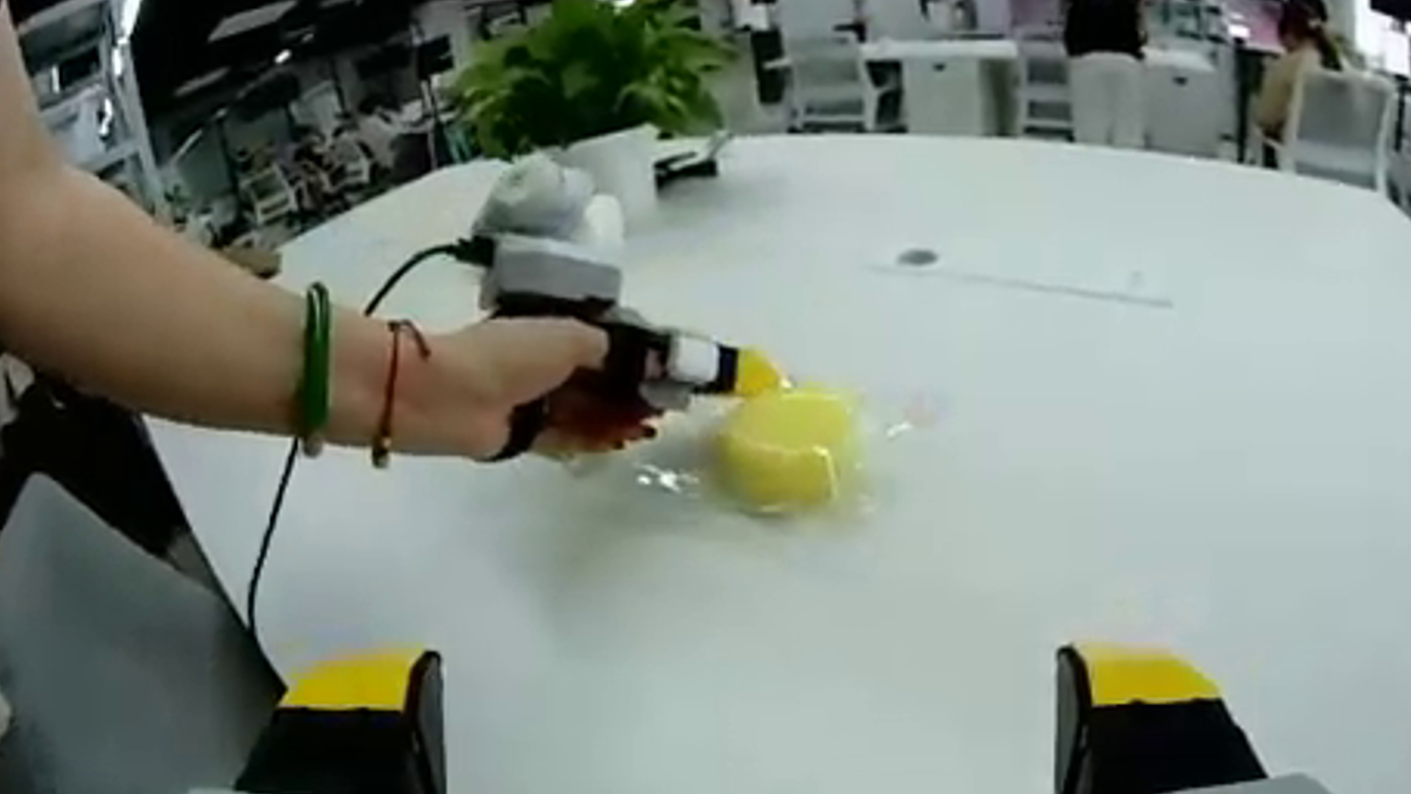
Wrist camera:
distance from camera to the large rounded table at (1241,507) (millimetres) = 273
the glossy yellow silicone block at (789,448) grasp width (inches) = 3.0
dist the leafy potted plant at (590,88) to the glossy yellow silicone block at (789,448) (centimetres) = 59.3
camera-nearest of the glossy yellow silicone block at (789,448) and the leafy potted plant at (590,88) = glossy yellow silicone block
